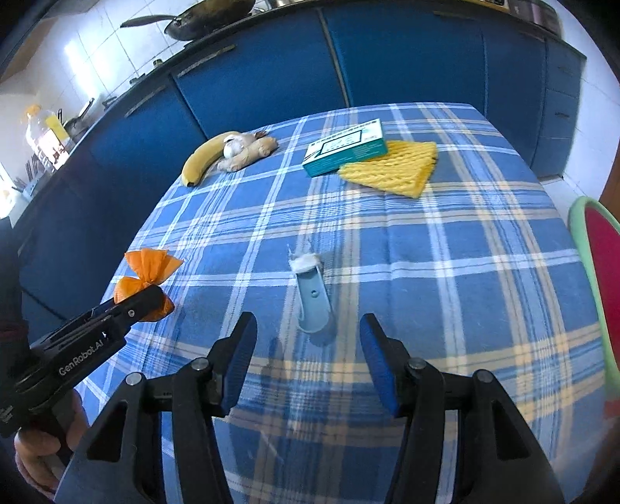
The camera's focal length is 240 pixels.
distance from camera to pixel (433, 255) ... 0.151 metres
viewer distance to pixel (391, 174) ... 0.182 metres
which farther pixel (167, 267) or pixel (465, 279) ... pixel (167, 267)
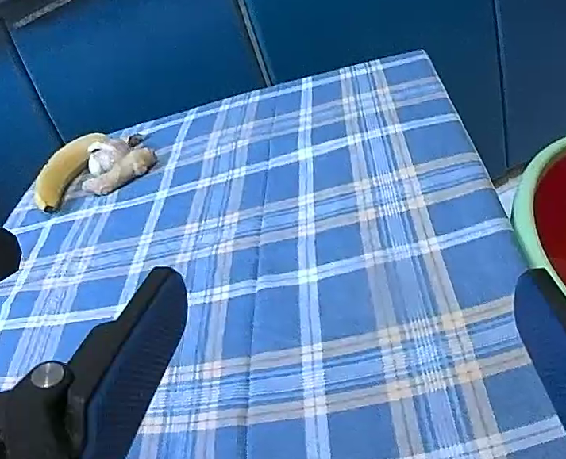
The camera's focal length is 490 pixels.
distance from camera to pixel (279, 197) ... 0.424 metres
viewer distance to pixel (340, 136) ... 0.455 metres
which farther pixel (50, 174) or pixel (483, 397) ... pixel (50, 174)
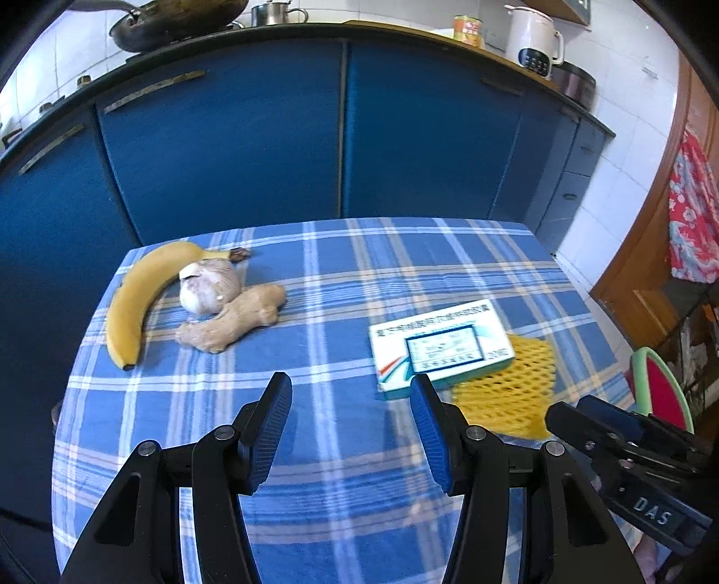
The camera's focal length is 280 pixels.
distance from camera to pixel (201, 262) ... 0.204 metres
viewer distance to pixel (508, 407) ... 0.152 metres
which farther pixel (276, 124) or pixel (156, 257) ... pixel (276, 124)
